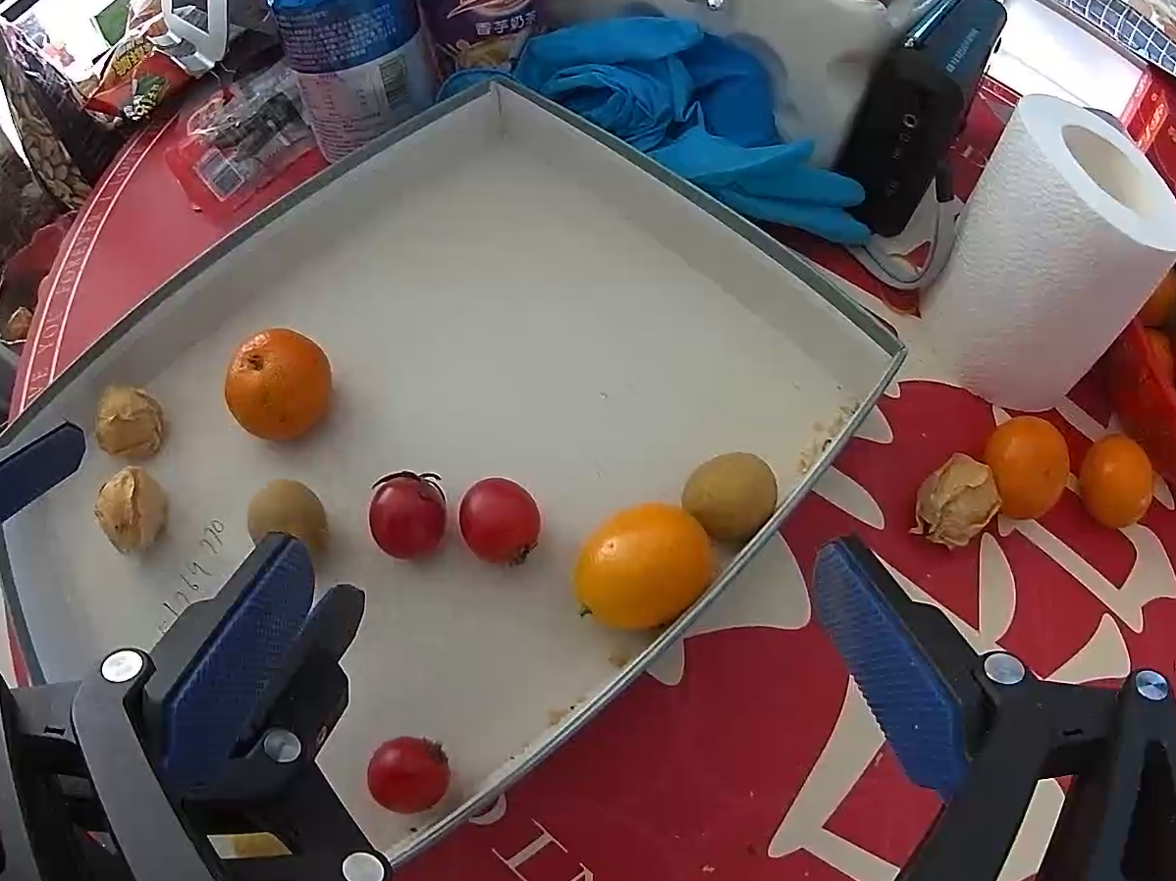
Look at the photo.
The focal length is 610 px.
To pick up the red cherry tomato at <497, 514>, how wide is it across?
That'd be about 2.3 centimeters.
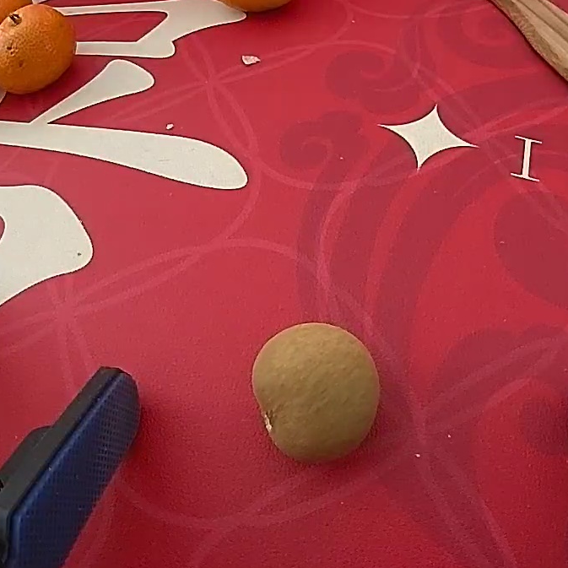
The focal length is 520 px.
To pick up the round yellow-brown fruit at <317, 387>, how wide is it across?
That'd be about 2.3 centimeters.
